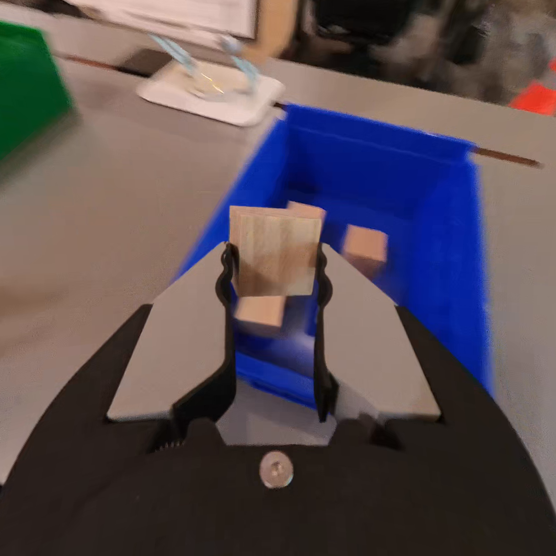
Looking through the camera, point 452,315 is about 0.23 m away.
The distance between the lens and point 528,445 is 0.25 m.
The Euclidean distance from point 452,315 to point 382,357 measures 0.19 m.
